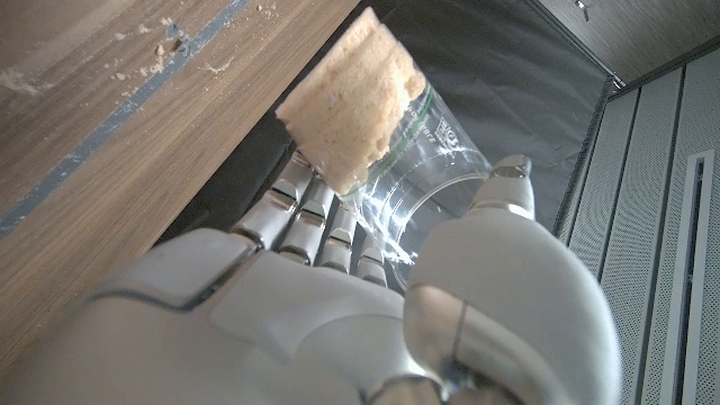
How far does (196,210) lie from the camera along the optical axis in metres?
0.506

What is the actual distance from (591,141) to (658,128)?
1.110 meters

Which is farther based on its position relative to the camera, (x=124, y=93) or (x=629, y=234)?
(x=629, y=234)

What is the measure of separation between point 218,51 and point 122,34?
0.125 meters

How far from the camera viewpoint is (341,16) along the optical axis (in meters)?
0.629

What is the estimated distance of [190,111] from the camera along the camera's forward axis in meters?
0.345

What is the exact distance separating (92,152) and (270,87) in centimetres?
33.2

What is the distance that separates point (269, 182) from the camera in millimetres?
552

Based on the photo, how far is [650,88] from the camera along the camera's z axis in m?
1.629

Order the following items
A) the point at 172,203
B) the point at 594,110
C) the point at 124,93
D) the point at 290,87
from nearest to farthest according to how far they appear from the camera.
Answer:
the point at 124,93
the point at 172,203
the point at 290,87
the point at 594,110

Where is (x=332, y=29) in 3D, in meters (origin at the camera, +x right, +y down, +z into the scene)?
(-0.080, -0.425, 0.633)

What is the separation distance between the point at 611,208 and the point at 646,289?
1.546 ft

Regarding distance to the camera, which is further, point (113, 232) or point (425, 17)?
point (425, 17)

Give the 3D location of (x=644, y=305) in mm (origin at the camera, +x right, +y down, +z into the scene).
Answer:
(1174, 364, 1049)

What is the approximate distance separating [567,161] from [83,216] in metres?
1.121

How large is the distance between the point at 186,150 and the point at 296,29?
28.5 centimetres

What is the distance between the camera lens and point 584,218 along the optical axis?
4.788ft

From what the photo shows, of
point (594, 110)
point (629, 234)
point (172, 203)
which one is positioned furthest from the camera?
point (629, 234)

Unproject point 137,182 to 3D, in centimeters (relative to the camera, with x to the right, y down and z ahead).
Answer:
(-30.2, -3.5, 33.3)

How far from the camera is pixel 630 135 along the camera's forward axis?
1540 millimetres

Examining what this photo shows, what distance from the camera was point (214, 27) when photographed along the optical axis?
29.6 centimetres

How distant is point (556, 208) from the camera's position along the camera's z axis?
0.774m

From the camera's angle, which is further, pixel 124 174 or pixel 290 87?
pixel 290 87
